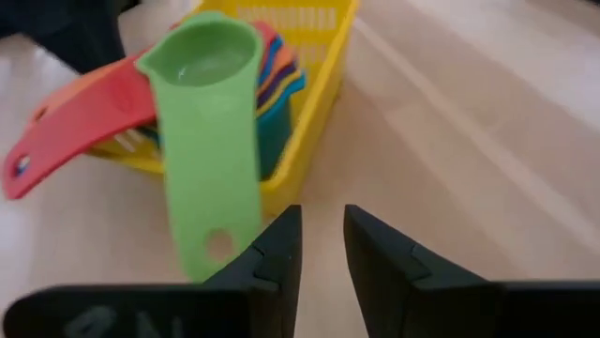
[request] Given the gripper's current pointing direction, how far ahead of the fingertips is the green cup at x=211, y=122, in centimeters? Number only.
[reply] 1.4
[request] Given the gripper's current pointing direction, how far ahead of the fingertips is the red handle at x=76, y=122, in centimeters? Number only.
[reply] 2.7
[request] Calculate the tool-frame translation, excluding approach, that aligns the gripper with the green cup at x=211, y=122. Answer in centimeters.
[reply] 4.2 to the left and 3.3 up
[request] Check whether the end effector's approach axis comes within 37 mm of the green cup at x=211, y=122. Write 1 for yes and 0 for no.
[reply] 0
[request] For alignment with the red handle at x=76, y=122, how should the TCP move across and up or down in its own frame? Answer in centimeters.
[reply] 10.2 to the left and 3.0 up
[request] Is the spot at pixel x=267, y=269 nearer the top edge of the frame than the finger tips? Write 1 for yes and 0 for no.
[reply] 0
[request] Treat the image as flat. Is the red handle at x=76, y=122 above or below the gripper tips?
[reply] above
